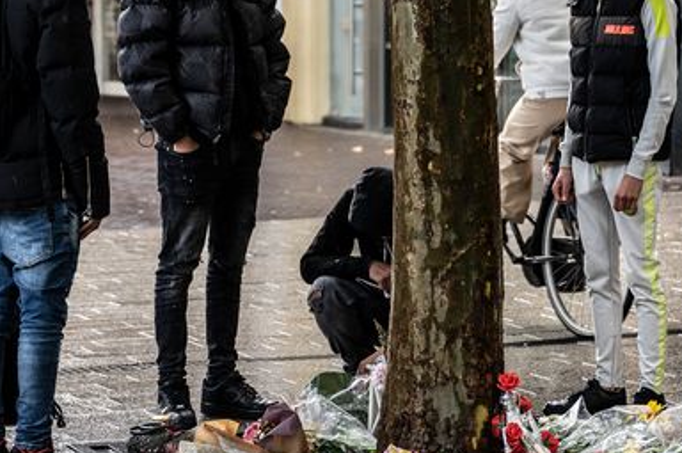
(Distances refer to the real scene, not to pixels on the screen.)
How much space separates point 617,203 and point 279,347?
3.16m

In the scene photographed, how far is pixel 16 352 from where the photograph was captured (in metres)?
10.9

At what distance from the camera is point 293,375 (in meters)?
13.8

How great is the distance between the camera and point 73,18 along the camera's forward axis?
34.6 feet

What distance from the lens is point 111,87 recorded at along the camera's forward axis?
45.2 m

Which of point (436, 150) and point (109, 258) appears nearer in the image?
point (436, 150)

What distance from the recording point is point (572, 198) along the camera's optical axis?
13.3 meters

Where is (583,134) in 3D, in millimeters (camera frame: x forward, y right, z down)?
(12290, 909, -346)

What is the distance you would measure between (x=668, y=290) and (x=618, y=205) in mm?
5292

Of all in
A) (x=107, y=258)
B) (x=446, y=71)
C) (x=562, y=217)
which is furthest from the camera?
(x=107, y=258)

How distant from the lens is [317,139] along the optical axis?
33.2m

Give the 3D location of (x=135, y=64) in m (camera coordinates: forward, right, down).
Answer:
(11.87, -0.74, -0.59)

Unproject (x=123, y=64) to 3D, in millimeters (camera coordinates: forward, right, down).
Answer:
(11942, -793, -589)

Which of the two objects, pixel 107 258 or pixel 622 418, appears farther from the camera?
pixel 107 258

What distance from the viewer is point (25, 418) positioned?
35.0 ft

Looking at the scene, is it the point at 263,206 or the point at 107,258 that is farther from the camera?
the point at 263,206

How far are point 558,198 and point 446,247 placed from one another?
2625 mm

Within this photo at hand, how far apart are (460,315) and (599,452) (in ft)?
2.73

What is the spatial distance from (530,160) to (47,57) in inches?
227

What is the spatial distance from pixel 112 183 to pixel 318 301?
14.2 m

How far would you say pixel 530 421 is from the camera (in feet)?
34.9

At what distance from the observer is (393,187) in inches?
454

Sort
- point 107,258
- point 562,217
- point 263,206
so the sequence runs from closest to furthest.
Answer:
point 562,217 < point 107,258 < point 263,206
